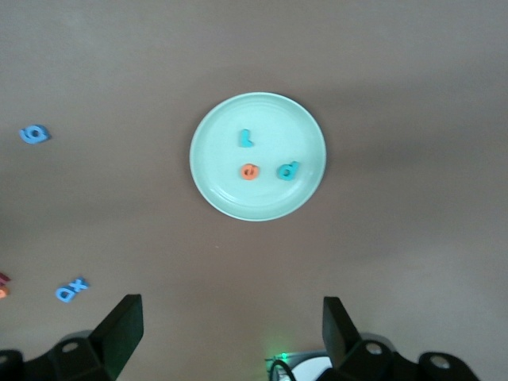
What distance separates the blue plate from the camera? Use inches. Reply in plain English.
The blue plate sits 18.1 in from the camera.

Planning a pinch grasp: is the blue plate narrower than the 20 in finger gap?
yes

